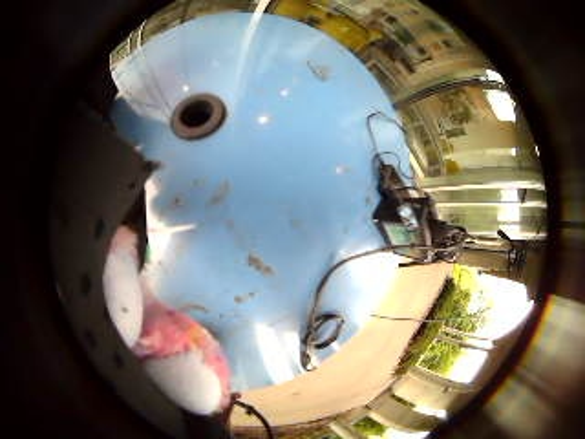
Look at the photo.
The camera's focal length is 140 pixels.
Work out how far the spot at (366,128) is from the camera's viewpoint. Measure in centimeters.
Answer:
27.5
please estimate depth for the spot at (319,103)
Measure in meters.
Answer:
0.217
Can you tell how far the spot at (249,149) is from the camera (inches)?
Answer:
6.6
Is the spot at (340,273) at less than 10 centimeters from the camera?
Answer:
No
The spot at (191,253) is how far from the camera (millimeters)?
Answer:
137
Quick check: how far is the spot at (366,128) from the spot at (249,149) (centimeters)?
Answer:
27.7
